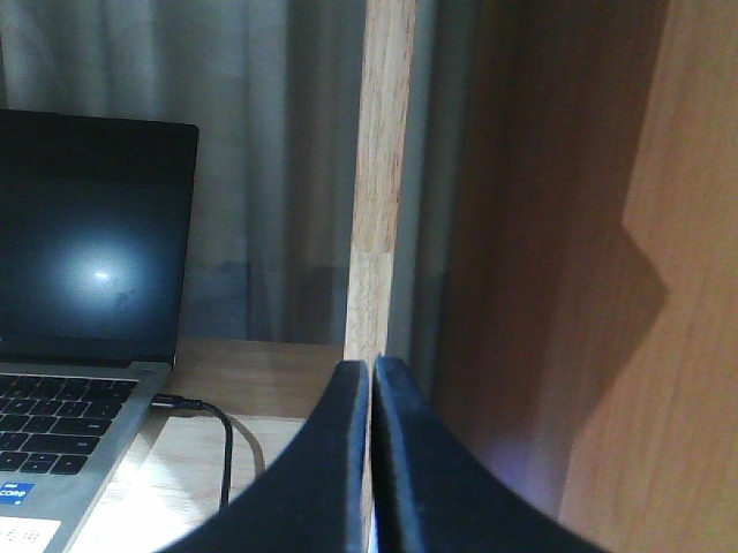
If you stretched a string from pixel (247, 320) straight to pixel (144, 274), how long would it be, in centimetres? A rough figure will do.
19 centimetres
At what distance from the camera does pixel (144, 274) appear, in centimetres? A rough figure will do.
51 centimetres
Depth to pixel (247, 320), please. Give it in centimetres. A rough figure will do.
68 centimetres
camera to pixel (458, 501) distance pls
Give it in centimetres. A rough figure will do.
7 centimetres
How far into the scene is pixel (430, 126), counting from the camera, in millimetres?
650 millimetres
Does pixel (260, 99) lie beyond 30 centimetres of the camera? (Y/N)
Y
